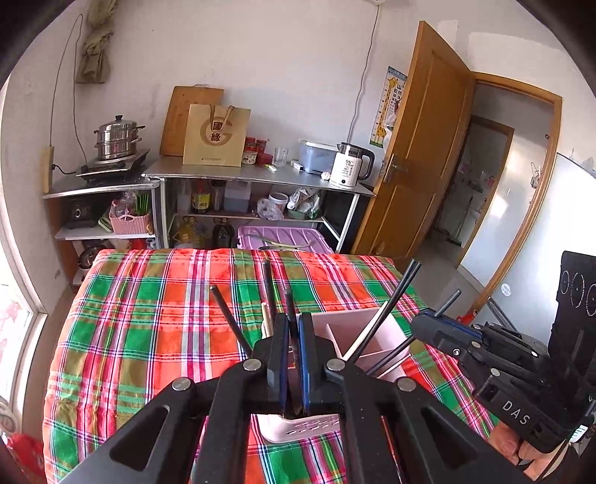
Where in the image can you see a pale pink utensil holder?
(363, 324)

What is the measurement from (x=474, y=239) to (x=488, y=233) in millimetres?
230

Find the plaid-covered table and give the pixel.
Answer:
(149, 335)

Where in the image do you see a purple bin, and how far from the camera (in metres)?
(283, 238), 1.372 metres

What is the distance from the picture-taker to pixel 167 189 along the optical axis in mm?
937

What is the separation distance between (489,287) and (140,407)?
1.784 metres

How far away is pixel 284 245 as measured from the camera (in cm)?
131.0

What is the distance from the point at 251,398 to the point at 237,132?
119.0cm

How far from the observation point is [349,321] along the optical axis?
243mm

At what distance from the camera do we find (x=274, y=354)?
8.7 centimetres

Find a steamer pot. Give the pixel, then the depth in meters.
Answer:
(118, 138), 0.737 meters

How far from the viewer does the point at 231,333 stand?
0.336 metres

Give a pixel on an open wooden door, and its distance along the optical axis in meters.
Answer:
[417, 156], 1.189 meters

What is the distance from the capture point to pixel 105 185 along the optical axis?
0.714 m

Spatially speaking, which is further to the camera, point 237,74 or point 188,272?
point 237,74

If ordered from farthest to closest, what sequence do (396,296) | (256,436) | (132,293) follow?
1. (132,293)
2. (256,436)
3. (396,296)

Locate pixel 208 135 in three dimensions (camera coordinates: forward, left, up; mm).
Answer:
(948, 426, 617)

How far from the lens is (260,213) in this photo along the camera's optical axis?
1416 mm

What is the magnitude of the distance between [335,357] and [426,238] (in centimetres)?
349.9

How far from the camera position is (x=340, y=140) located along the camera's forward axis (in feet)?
4.689

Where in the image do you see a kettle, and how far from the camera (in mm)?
[350, 168], 1091 mm

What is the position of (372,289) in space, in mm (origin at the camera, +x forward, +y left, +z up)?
(511, -180, -68)

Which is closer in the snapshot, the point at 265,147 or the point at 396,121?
the point at 396,121
